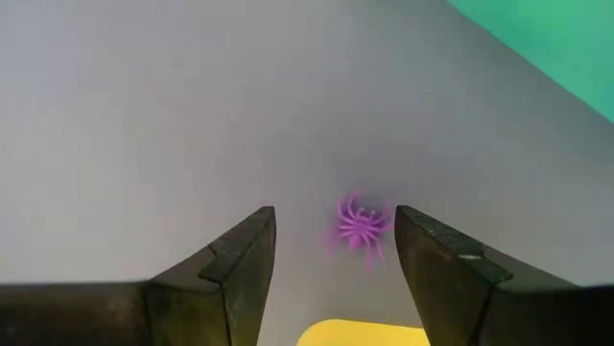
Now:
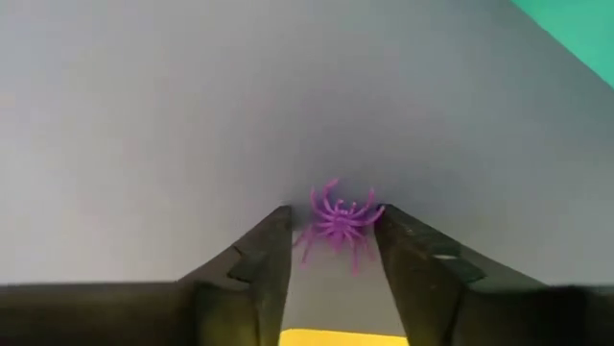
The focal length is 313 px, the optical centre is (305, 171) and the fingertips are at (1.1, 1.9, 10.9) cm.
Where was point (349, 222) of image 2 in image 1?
[368, 227]
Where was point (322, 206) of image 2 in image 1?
[347, 212]
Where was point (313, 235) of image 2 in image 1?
[334, 237]
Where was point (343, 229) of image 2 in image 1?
[363, 232]
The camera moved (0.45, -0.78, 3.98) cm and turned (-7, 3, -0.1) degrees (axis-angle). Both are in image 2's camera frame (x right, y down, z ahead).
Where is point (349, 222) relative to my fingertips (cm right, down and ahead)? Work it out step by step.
Same point in image 1: (368, 227)
Lens distortion: small
Without the rotation = (368, 227) rotated by (7, -3, 0.1) degrees = (350, 188)
Shift in y = 188 - 222 = -34 px
Pixels from centre = 188 - 171 = 17 px
Depth = (focal length * move down - pixels from centre * move ahead) / shift = (313 * (-0.78) - 17 * 3.98) / (-34) = (-244.14 - 67.66) / (-34) = -311.8 / (-34) = 9.2 cm
Right of the camera = (x - centre x) * depth / focal length = (349 - 305) * 9.2 / 313 = 1.3 cm
Down from the camera = (y - centre y) * depth / focal length = (222 - 171) * 9.2 / 313 = 1.5 cm
Offset = (right, down, depth) - fingertips = (1.3, 1.5, 9.2) - (1.1, 1.9, 10.9) = (0.2, -0.4, -1.7) cm
Between the fingers? yes
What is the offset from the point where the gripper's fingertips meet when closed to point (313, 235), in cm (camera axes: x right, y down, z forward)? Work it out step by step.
Same point in image 1: (334, 237)
Lens distortion: small
Without the rotation = (334, 237) rotated by (7, -3, 0.1) degrees = (317, 198)
Shift in y = 198 - 235 = -37 px
Pixels from centre = 198 - 171 = 27 px
Depth = (focal length * move down - pixels from centre * move ahead) / shift = (313 * (-0.78) - 27 * 3.98) / (-37) = (-244.14 - 107.46) / (-37) = -351.6 / (-37) = 9.5 cm
Right of the camera = (x - centre x) * depth / focal length = (313 - 305) * 9.5 / 313 = 0.2 cm
Down from the camera = (y - centre y) * depth / focal length = (235 - 171) * 9.5 / 313 = 1.9 cm
Offset = (right, down, depth) - fingertips = (0.2, 1.9, 9.5) - (1.1, 1.9, 10.9) = (-0.9, 0.0, -1.4) cm
Between the fingers? yes
